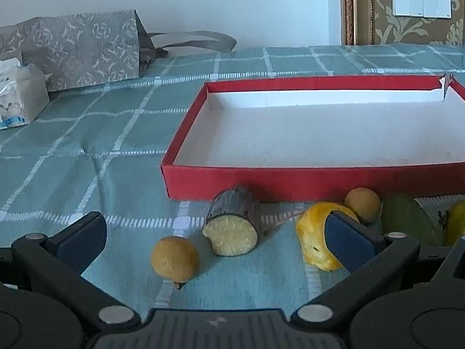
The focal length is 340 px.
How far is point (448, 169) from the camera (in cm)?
21.2
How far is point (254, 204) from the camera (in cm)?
21.9
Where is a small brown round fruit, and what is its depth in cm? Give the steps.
Position in the image: (175, 258)
Opposite edges: (153, 248), (199, 270)
Span in the image = √((199 − 153)² + (270 − 248)²) = 51 px
True span ≈ 3.1 cm
Distance from the camera = focal length × true span ÷ span in the image = 340 × 3.1 ÷ 51 = 20.7 cm
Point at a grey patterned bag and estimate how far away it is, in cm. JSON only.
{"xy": [70, 54], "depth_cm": 53.8}
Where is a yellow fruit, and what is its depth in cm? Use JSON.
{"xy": [313, 235], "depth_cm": 19.4}
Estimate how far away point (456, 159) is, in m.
0.267
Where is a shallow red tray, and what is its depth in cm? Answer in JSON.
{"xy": [311, 183], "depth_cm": 23.6}
